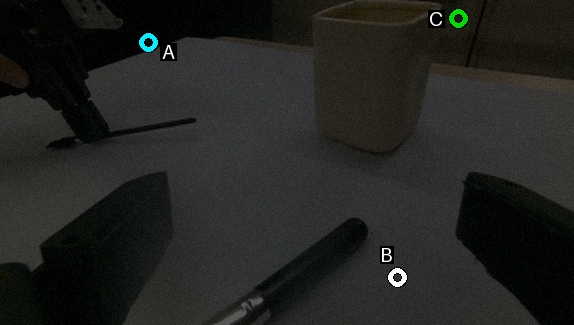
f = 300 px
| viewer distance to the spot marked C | 121.9 cm |
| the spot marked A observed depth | 92.1 cm |
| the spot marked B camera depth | 16.6 cm |
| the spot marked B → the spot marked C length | 140.7 cm |
